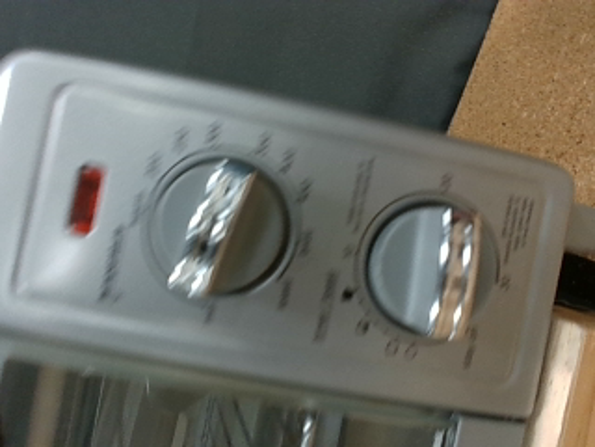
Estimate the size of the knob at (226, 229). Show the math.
Real size ≈ 3.8 cm
Opposite edges: (149, 229), (289, 229)
Size in pixels = 289 - 149 = 140 px
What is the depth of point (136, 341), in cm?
15.8
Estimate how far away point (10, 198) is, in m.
0.158
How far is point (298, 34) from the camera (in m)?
0.415
